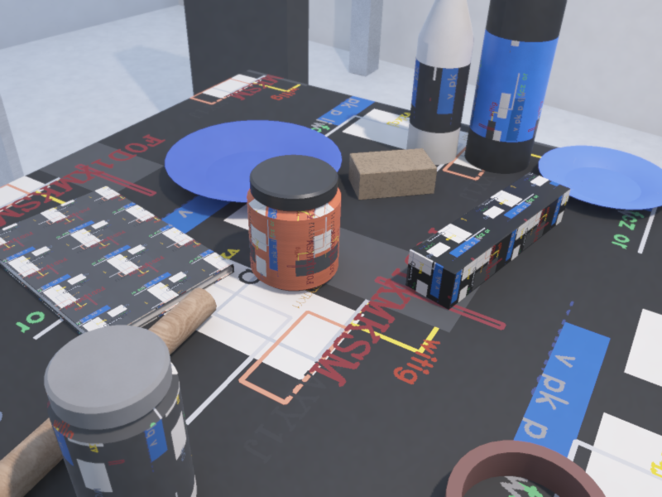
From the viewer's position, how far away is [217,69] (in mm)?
2096

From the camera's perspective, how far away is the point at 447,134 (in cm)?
71.4

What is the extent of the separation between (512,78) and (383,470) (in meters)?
0.439

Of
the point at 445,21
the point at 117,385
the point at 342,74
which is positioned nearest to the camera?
the point at 117,385

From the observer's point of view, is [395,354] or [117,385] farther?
[395,354]

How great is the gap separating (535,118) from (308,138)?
0.257 meters

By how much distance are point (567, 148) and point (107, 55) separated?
3067 millimetres

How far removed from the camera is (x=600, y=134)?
266.1cm

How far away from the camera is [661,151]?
8.356 feet

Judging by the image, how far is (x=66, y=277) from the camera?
0.530 meters

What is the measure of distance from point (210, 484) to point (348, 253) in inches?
10.30

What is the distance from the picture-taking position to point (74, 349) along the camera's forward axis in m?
0.312

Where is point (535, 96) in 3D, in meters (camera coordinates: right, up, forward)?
(0.219, 0.162, 0.672)

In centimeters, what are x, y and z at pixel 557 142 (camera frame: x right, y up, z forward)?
(93.0, 43.4, 258.4)

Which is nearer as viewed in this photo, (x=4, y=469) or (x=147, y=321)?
(x=4, y=469)

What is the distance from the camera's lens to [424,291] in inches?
21.03

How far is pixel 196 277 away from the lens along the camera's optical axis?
0.535 m
